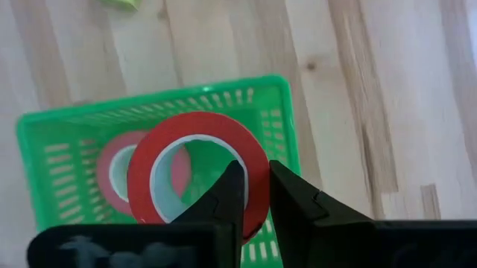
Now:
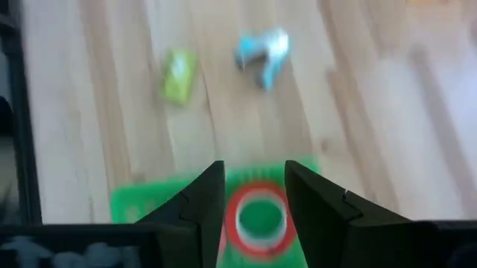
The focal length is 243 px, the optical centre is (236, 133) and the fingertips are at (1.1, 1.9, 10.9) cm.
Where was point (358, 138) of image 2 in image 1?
[353, 57]
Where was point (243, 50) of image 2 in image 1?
out of view
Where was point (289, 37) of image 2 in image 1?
out of view
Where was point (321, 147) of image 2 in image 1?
[307, 66]
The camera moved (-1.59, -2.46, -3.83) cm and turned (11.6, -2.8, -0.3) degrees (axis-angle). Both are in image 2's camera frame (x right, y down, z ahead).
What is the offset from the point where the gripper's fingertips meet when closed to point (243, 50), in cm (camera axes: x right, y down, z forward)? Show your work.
In image 1: out of view, so can't triangulate
Estimated depth ≈ 21.7 cm
Right of the camera = (x - centre x) × depth / focal length = (243 - 236) × 21.7 / 243 = 0.6 cm
Down from the camera = (y - centre y) × depth / focal length = (50 - 133) × 21.7 / 243 = -7.4 cm
Offset = (right, down, depth) - fingertips = (0.6, -7.4, 21.7) - (1.1, 1.9, 10.9) = (-0.5, -9.3, 10.8) cm
Between the fingers? no
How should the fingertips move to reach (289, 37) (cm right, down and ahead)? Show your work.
In image 1: out of view, so can't triangulate
Estimated depth ≈ 23.6 cm
Right of the camera = (x - centre x) × depth / focal length = (289 - 236) × 23.6 / 243 = 5.1 cm
Down from the camera = (y - centre y) × depth / focal length = (37 - 133) × 23.6 / 243 = -9.3 cm
Offset = (right, down, depth) - fingertips = (5.1, -9.3, 23.6) - (1.1, 1.9, 10.9) = (4.0, -11.2, 12.7) cm
Between the fingers? no
